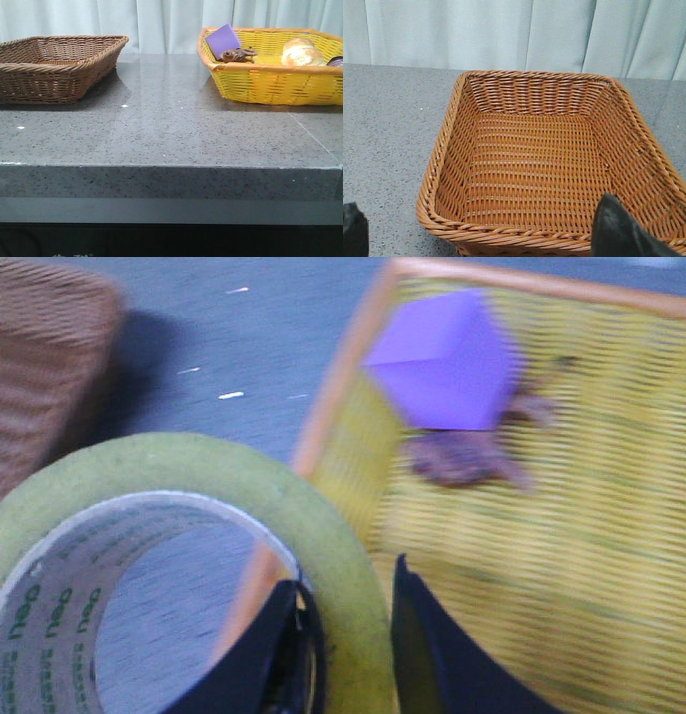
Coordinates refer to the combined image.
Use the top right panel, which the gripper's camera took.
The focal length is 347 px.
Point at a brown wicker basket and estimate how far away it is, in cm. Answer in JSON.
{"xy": [559, 233], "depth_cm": 26.9}
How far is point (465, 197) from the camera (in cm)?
37.7
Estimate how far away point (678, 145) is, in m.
0.507
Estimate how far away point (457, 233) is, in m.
0.265
